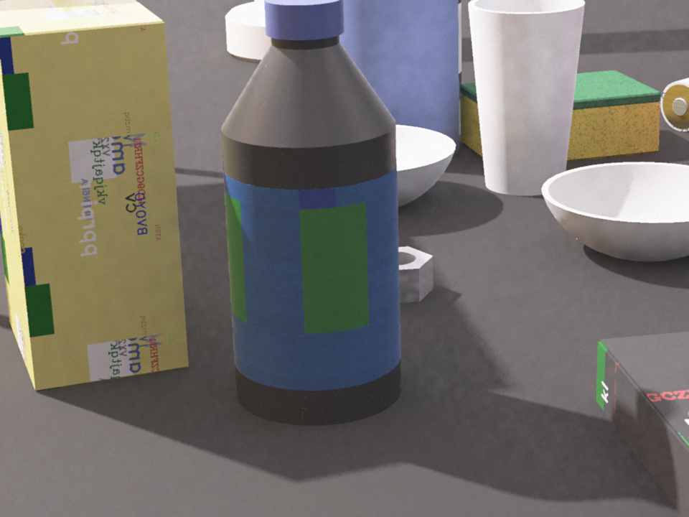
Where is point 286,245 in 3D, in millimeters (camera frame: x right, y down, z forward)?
(-22, -5, 572)

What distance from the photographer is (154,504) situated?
0.539 m

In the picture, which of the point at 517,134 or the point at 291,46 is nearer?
the point at 291,46

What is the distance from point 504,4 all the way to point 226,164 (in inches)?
13.94

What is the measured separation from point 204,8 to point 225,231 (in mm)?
710

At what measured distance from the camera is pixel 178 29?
4.584 ft

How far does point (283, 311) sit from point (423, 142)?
1.092 feet

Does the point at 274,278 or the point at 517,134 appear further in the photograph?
the point at 517,134

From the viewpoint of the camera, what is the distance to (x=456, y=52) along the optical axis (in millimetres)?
947

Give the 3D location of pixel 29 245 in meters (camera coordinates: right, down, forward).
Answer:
(-0.127, -0.005, 0.614)

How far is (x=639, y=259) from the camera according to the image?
75.7cm

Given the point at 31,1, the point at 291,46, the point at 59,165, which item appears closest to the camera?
the point at 291,46

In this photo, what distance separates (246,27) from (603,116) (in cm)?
40.0

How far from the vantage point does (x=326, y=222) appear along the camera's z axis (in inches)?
22.39

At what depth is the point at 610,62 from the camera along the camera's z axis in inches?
47.49

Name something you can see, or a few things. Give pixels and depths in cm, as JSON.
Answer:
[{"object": "bowl", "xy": [628, 201], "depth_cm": 81.8}]

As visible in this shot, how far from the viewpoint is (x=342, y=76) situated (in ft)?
1.870

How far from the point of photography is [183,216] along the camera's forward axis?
85.8 cm
